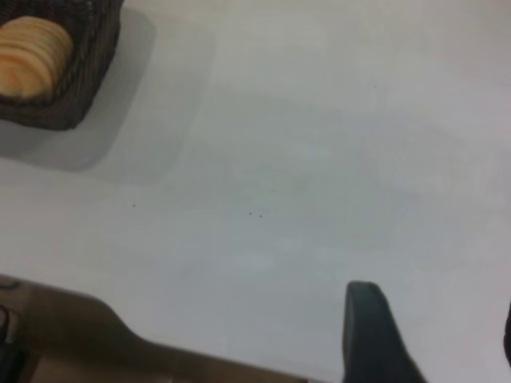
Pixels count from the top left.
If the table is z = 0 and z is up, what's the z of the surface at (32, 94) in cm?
10 cm.
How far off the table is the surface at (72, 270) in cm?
0 cm.
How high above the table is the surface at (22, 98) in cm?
10 cm.
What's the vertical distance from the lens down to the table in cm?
41 cm.
